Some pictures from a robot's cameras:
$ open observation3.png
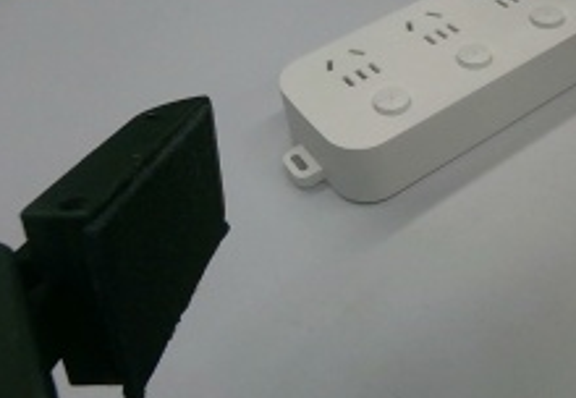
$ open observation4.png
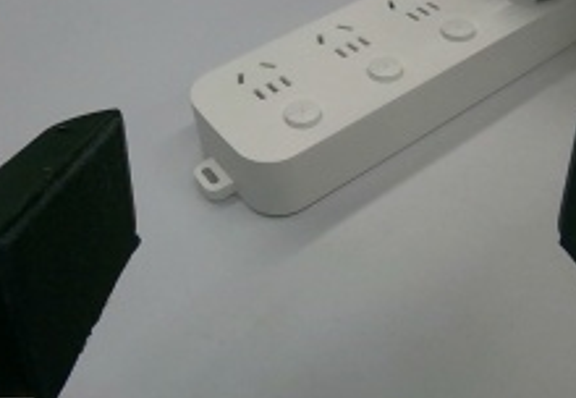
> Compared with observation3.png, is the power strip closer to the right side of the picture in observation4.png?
no
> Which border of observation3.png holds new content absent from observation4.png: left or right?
left
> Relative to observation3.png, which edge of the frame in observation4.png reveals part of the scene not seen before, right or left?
right
